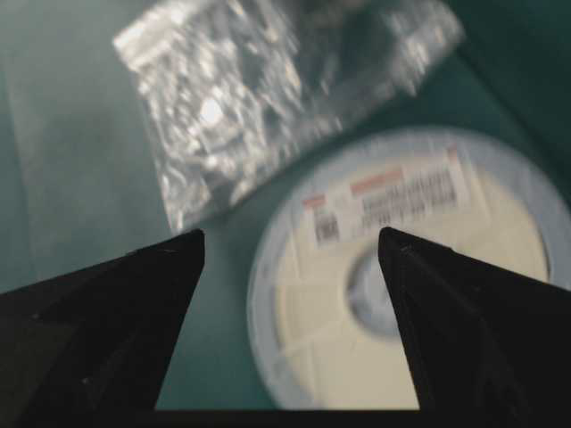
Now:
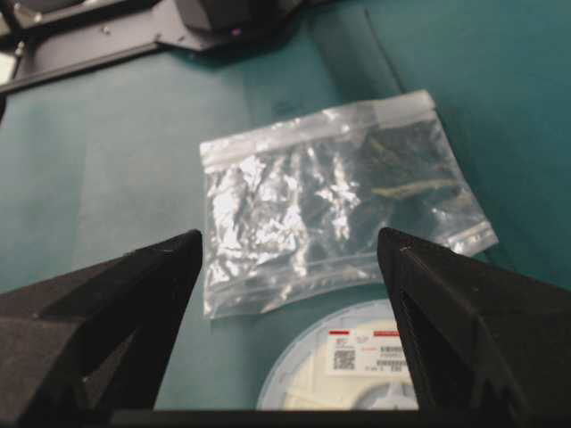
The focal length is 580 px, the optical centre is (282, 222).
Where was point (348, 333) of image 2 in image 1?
[323, 197]
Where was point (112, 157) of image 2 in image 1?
[34, 89]
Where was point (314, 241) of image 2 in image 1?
[264, 106]
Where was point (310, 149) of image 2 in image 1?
[231, 1]
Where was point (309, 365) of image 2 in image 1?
[290, 247]
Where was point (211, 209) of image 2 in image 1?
[148, 110]
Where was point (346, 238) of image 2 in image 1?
[298, 90]
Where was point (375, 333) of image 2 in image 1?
[353, 189]
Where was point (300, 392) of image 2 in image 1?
[288, 282]
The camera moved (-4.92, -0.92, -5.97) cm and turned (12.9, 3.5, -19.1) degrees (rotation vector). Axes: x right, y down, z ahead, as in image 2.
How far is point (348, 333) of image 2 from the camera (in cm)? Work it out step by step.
Match in image 1: (323, 197)
Lens distortion: small
Without the rotation = (323, 197) rotated by (-12.9, -3.5, 19.1) degrees = (273, 336)
Parallax in x = 273 − 348 = -75 px
Pixels from centre = 273 − 282 = -9 px
Depth = (focal length × move right − pixels from centre × move ahead) / parallax = (580 × (-4.92) − (-9) × (-5.97)) / (-75) = (-2853.6 − 53.73) / (-75) = -2907.33 / (-75) = 38.8 cm
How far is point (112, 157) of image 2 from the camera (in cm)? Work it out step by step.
Match in image 1: (34, 89)
Lens distortion: small
Without the rotation = (34, 89) rotated by (-12.9, -3.5, 19.1) degrees = (38, 140)
Parallax in x = 38 − 112 = -74 px
Pixels from centre = 38 − 282 = -244 px
Depth = (focal length × move right − pixels from centre × move ahead) / parallax = (580 × (-4.92) − (-244) × (-5.97)) / (-74) = (-2853.6 − 1456.68) / (-74) = -4310.28 / (-74) = 58.2 cm
